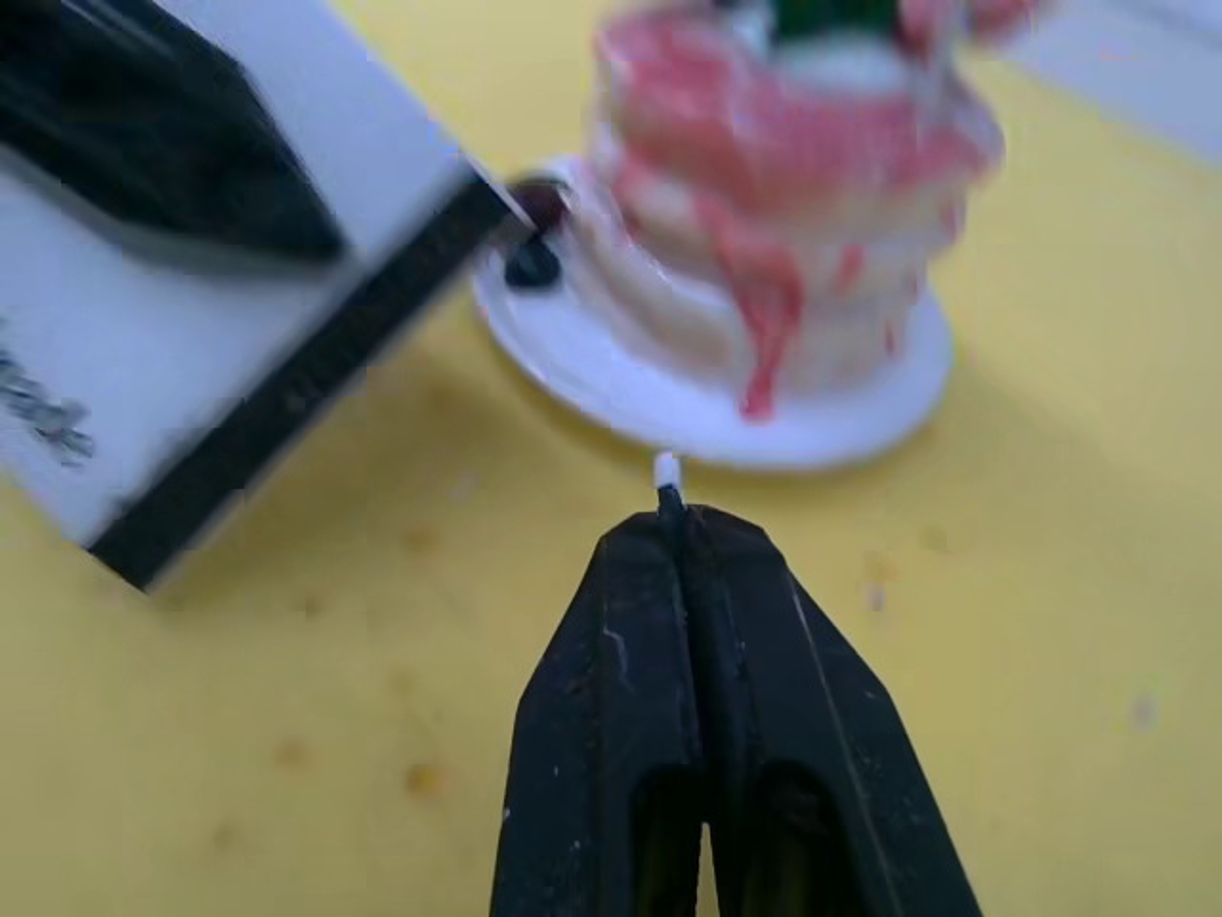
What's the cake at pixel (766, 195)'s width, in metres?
It measures about 0.076 m.
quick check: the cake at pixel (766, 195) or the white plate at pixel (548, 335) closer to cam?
The cake is closest.
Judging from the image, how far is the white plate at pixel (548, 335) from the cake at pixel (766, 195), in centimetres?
~5.6 cm
